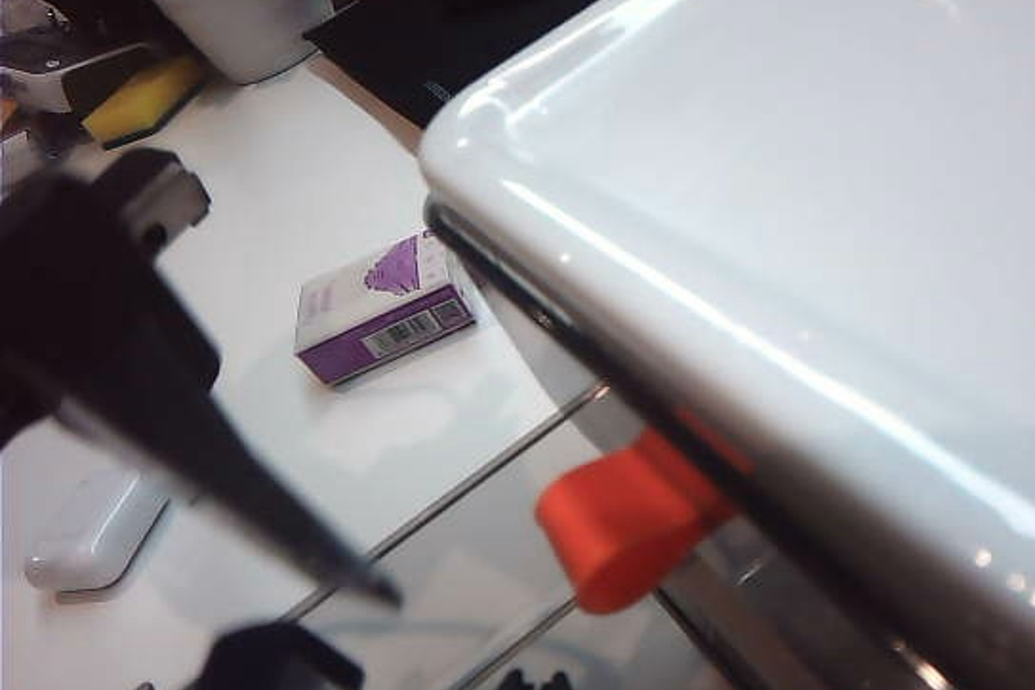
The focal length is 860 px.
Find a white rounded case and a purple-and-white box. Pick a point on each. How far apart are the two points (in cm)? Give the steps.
White rounded case: at (96, 527), depth ≈ 34.7 cm
Purple-and-white box: at (384, 315), depth ≈ 36.8 cm
Gap across the image ≈ 13.9 cm
Depth gap = 36.8 − 34.7 = 2.1 cm
Straight-line distance = √(gap across the image² + depth gap²) = √(13.9² + 2.1²) = 14.1 cm
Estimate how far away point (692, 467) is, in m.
0.09
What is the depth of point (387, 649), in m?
0.27
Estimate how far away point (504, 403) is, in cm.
34.0
